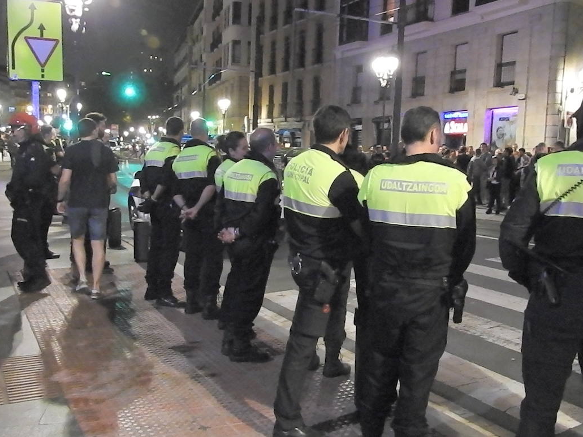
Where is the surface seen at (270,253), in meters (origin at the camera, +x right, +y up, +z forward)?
(-0.18, -0.29, 4.89)

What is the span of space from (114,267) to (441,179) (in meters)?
6.33

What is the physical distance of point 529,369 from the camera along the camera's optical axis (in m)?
2.88

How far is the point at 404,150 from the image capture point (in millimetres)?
3295

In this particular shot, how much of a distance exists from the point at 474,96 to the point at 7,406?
22.9m

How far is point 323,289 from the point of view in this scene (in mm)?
3515

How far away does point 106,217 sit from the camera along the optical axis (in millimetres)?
6806

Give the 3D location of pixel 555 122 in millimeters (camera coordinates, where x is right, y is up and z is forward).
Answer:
(9434, 3440, 21158)

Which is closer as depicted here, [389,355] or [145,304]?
[389,355]

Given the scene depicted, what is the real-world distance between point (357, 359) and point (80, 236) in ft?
13.6

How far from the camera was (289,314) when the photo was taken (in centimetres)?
647

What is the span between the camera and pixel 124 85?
55.2ft

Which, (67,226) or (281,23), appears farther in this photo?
(281,23)

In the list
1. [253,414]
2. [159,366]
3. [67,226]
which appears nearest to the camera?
[253,414]

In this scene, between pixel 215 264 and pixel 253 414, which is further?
pixel 215 264

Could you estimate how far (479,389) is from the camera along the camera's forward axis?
14.6 ft

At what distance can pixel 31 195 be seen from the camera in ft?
23.2

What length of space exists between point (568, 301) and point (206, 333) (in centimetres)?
363

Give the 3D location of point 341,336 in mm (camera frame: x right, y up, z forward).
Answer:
(378, -898, 4518)

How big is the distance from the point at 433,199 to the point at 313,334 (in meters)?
1.14

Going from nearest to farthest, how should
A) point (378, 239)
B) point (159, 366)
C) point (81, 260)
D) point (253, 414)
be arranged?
1. point (378, 239)
2. point (253, 414)
3. point (159, 366)
4. point (81, 260)

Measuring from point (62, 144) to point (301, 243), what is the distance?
11327 millimetres

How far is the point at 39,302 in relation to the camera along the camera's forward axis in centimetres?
652
